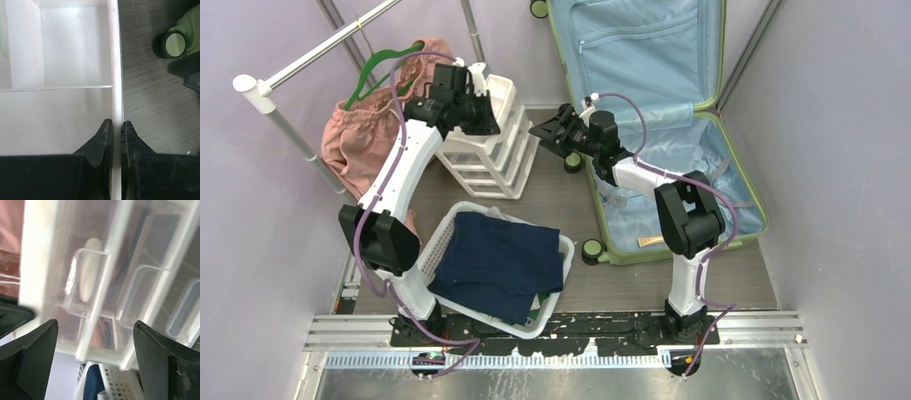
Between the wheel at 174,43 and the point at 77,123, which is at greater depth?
Between the wheel at 174,43 and the point at 77,123, the one lying at greater depth is the wheel at 174,43.
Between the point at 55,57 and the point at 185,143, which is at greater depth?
Between the point at 55,57 and the point at 185,143, the one lying at greater depth is the point at 185,143.
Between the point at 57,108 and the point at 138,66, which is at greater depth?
Between the point at 57,108 and the point at 138,66, the one lying at greater depth is the point at 138,66.
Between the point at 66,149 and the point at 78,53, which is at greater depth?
Between the point at 66,149 and the point at 78,53, the one lying at greater depth is the point at 78,53.
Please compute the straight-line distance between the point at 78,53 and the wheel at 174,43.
A straight line from the point at 78,53 to the wheel at 174,43 would be 22.6 centimeters long.
